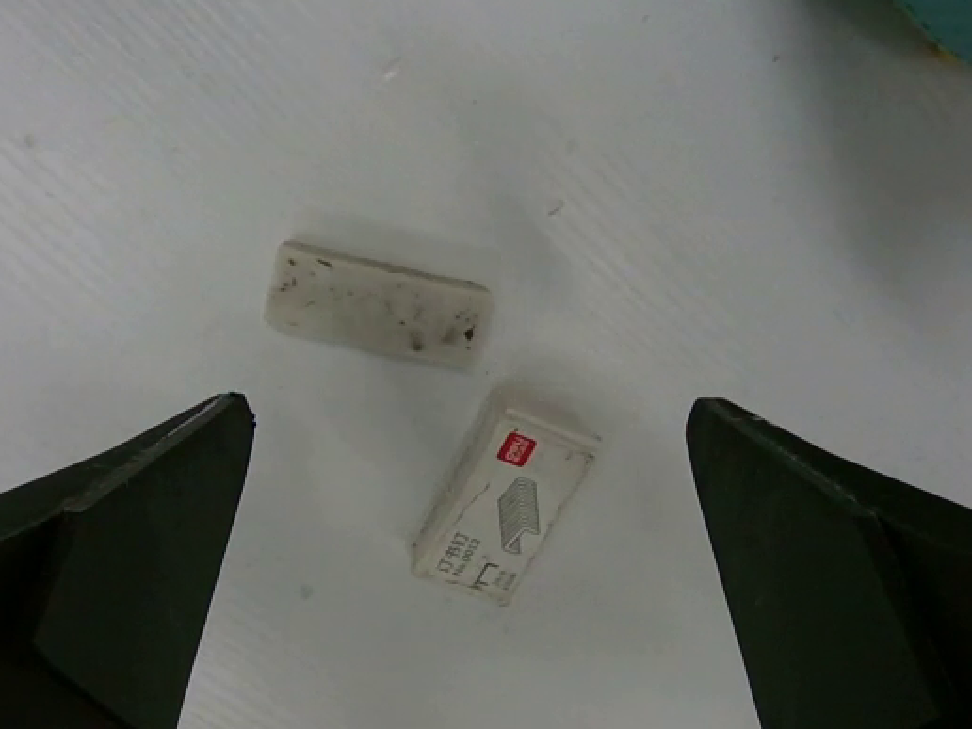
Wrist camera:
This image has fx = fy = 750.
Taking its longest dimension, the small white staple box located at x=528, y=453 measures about 5.6 cm.
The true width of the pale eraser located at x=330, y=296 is 2.3 cm.
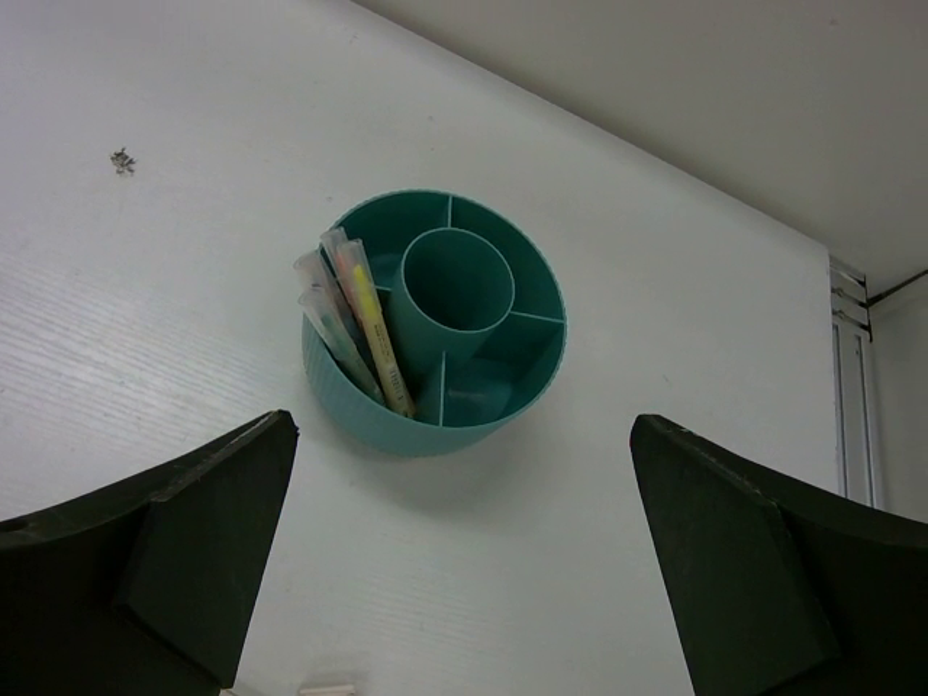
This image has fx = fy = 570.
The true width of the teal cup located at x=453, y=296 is 7.1 cm.
